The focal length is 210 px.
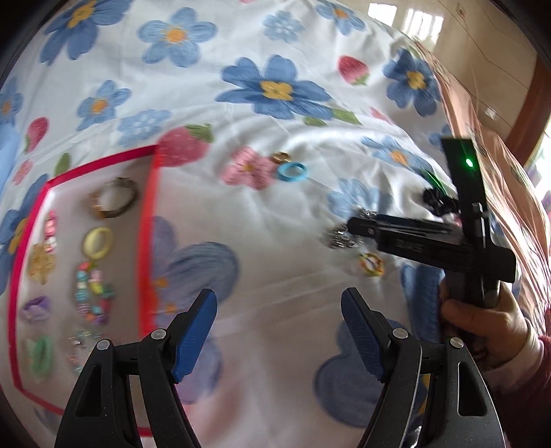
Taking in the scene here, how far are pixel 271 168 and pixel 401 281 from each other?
0.696 feet

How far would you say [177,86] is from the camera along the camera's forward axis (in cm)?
35.3

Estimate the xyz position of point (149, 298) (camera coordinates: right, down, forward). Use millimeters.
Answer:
(-100, 48, 137)

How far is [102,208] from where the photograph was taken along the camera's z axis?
0.591 feet

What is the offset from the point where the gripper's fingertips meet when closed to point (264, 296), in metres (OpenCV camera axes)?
(-0.012, 0.014, 0.038)

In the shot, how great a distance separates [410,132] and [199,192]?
68.4cm

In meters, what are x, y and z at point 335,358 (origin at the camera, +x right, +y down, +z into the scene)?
(0.044, 0.095, 0.141)

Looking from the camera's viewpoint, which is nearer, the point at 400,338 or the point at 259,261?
the point at 400,338

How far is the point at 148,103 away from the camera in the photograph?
32.9 cm

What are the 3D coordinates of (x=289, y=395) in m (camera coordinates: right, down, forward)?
(0.008, 0.114, 0.121)

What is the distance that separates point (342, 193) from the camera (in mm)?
269

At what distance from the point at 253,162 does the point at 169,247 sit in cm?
16.9

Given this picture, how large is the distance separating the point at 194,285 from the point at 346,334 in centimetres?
13.2

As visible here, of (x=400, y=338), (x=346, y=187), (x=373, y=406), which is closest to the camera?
(x=400, y=338)

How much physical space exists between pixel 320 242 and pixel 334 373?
0.422ft

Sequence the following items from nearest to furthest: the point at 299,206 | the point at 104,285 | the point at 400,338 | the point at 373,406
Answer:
the point at 400,338, the point at 373,406, the point at 104,285, the point at 299,206

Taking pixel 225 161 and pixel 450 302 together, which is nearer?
pixel 450 302

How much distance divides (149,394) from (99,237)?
0.198m

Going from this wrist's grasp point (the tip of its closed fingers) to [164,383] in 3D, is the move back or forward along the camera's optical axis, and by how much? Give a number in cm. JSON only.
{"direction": "back", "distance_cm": 8.5}

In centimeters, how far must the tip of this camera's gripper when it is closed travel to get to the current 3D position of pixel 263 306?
4.2

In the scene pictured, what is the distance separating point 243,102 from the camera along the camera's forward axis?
1.245 ft

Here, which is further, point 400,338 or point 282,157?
point 282,157

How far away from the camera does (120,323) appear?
0.126 meters

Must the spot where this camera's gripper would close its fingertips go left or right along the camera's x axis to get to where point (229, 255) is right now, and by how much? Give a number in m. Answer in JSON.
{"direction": "left", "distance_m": 0.044}

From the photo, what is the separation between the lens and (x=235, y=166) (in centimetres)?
27.6

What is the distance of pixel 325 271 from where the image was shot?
19.3 centimetres

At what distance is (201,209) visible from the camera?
0.702 feet
